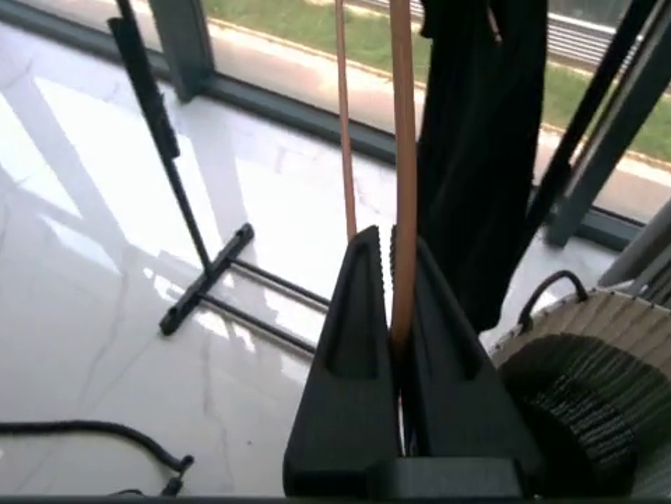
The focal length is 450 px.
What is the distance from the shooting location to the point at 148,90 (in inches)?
29.37

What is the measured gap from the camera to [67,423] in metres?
0.882

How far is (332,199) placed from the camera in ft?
3.684

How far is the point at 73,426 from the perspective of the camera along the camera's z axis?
2.881 feet

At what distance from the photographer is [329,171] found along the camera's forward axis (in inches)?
46.14

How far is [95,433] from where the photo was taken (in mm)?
877

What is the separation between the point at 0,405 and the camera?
0.902 metres

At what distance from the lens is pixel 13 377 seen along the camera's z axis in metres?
0.928

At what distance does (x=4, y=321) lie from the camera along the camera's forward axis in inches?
38.98
